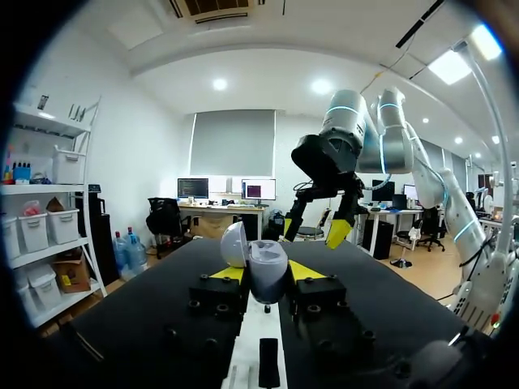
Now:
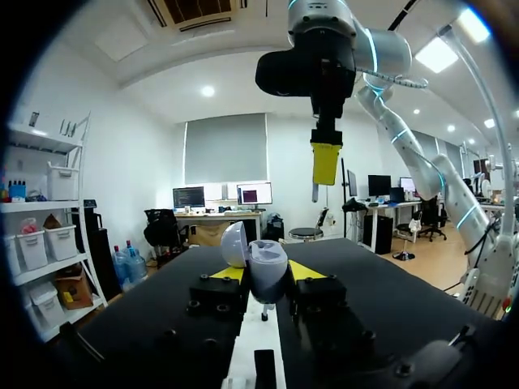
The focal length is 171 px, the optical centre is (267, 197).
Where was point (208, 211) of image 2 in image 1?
[211, 203]
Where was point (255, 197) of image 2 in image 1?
[258, 192]
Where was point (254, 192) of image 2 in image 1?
[258, 187]
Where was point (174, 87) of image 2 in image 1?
[186, 78]
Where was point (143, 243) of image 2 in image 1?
[144, 230]
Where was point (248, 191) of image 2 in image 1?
[252, 186]
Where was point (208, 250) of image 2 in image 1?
[209, 243]
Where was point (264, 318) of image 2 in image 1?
[267, 311]
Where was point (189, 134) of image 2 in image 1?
[197, 126]
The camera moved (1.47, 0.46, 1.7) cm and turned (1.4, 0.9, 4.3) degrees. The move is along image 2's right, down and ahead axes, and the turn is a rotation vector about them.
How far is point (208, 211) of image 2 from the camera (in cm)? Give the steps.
Match in image 1: (211, 203)
Lens distortion: small
Without the rotation = (211, 203) rotated by (-1.4, -0.9, -4.3) degrees = (209, 212)
Shift in x = 209 - 208 = 1 px, too small to triangulate
Depth by eye ≈ 260.7 cm
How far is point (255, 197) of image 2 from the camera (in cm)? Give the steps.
Match in image 1: (258, 192)
Lens distortion: small
Without the rotation = (258, 192) rotated by (-1.4, -0.9, -4.3) degrees = (255, 197)
Shift in x = 255 - 255 = 0 px, too small to triangulate
Depth by eye ≈ 277.9 cm
